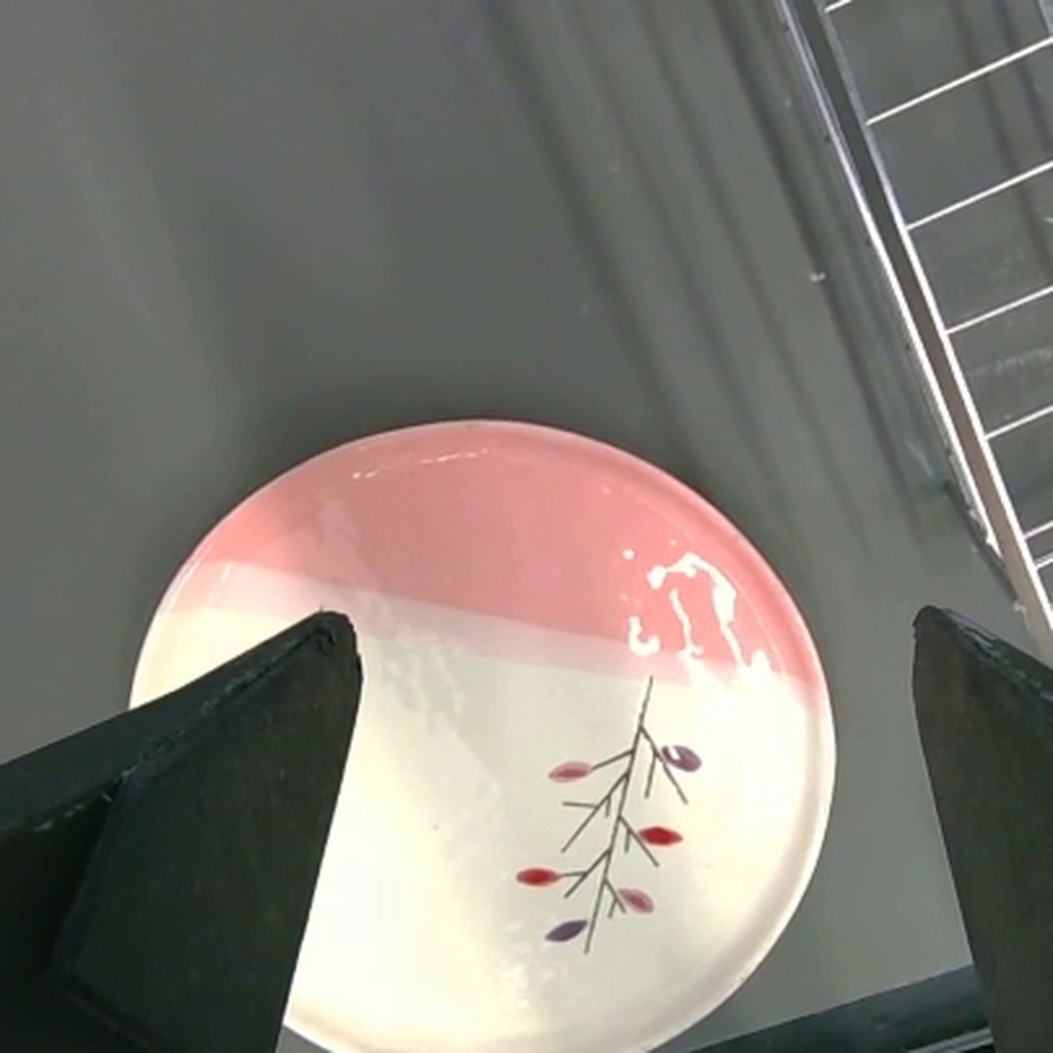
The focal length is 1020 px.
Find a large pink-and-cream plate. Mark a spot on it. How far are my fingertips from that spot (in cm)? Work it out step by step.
Where the fingertips would meet: at (630, 637), depth ≈ 14.9 cm
Large pink-and-cream plate: at (586, 802), depth ≈ 30.9 cm
Forward = object depth - fingertip depth = 30.9 - 14.9 = 16.0 cm
Right of the fingertips ≈ -1.3 cm
Down from the fingertips ≈ 7.1 cm
Total distance = √(forward² + right² + down²) = √(16.0² + (-1.3)² + 7.1²) = 17.6 cm
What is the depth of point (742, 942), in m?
0.315
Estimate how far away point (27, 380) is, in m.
0.294
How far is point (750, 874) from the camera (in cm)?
31.3
